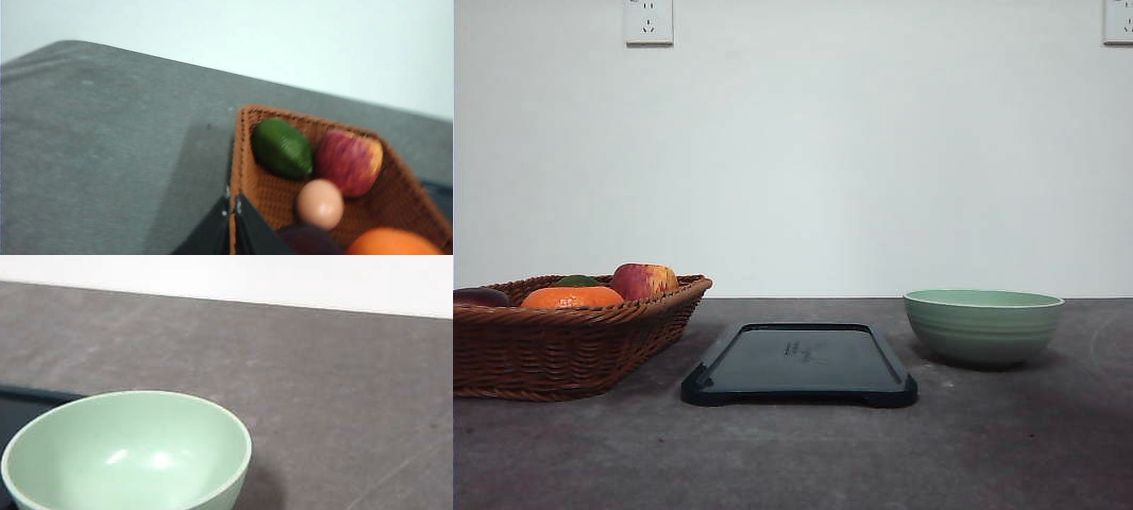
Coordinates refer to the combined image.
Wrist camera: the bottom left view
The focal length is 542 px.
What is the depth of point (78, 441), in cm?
35.6
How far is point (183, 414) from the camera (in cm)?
36.7
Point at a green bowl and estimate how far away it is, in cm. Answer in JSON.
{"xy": [126, 475], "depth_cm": 37.3}
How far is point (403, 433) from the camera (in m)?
0.439
